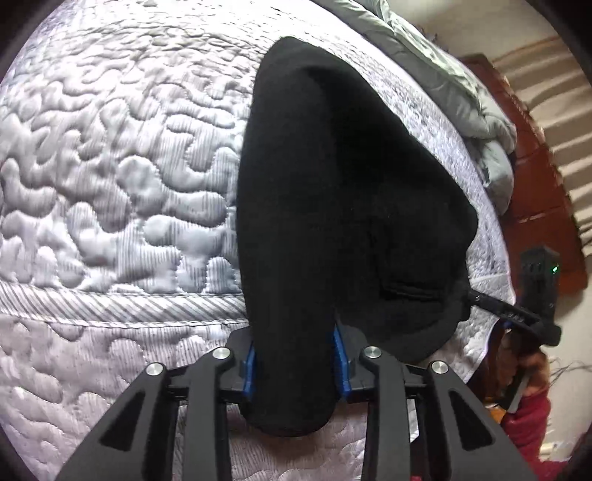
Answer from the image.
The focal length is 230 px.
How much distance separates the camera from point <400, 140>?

about 13.5 centimeters

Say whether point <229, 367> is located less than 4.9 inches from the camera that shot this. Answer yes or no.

yes

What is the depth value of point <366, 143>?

about 13.2 centimeters

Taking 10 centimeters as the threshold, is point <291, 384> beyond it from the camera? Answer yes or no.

no

